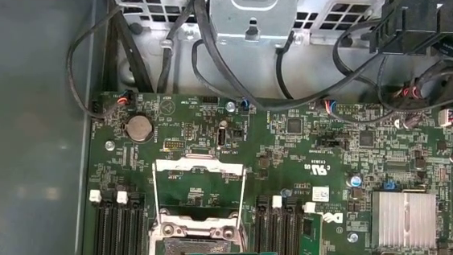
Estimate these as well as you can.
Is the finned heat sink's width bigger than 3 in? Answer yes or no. No
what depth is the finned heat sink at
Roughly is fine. The depth is 9 in.
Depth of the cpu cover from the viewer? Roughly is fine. Around 10 in.
